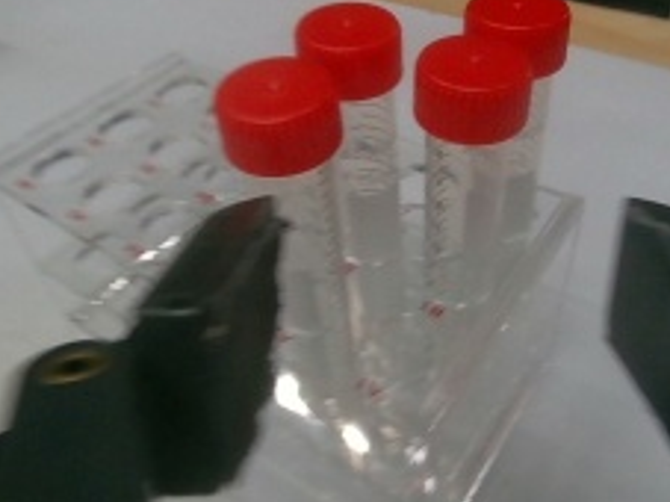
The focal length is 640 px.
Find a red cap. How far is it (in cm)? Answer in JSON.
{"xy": [275, 107], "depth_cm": 10.1}
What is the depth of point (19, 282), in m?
0.25
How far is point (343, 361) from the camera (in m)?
0.14
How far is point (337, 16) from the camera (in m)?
0.12
